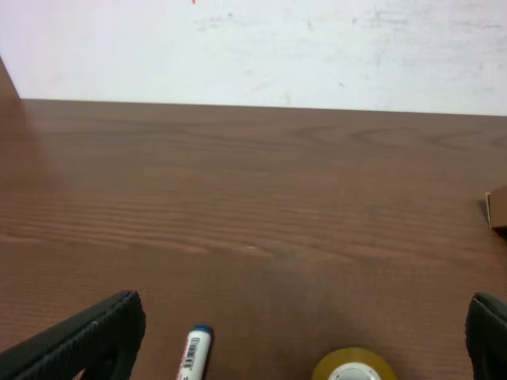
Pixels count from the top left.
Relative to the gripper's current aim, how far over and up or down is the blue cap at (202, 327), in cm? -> 6.8 centimetres to the left, 12.0 centimetres down
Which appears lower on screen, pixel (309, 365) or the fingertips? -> pixel (309, 365)
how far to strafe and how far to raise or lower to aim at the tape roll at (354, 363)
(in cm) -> 3.5 centimetres to the right, 11.9 centimetres down
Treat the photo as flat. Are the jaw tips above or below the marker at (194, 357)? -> above
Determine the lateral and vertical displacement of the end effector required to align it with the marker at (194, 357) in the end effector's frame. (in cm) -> 6.7 centimetres to the left, 12.1 centimetres down
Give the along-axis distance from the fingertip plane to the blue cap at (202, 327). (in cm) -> about 10.2 centimetres
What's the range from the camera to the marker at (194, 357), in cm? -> about 22.0 centimetres
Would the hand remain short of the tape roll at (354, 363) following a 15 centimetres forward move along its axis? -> no
